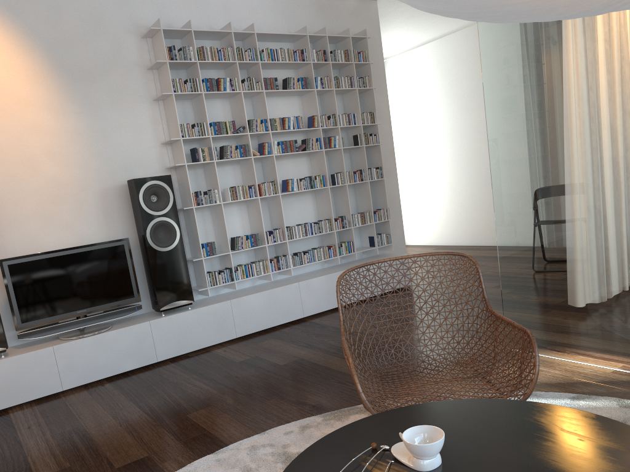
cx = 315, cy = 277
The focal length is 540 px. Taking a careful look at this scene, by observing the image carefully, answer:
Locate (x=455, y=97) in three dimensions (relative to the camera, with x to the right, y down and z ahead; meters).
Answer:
(1.84, -2.35, 7.11)

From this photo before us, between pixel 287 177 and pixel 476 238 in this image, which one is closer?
pixel 287 177

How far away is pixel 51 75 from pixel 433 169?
526cm

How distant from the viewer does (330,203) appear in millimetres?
4883

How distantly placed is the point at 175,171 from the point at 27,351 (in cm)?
170

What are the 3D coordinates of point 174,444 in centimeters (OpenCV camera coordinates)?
(-67, 79, 258)

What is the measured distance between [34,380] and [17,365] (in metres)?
0.14

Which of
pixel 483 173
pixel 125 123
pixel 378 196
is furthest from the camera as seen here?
pixel 483 173

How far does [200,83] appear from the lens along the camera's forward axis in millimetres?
4131

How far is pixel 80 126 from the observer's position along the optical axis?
3870mm

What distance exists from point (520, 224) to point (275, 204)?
2.27 m

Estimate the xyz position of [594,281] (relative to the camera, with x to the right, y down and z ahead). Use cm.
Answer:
(138, 2, 268)

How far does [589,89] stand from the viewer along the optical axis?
2507 mm

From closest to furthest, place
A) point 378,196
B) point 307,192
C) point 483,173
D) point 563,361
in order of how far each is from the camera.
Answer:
point 563,361
point 307,192
point 378,196
point 483,173

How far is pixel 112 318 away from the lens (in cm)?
388

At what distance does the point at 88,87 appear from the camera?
12.8ft

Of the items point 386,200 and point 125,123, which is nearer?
point 125,123

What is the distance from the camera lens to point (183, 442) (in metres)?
2.58

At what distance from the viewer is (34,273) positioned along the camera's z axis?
141 inches

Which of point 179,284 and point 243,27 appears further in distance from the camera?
point 243,27

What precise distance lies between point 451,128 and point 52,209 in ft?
17.3

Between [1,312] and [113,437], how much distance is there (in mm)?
1521

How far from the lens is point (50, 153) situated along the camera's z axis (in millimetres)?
3771
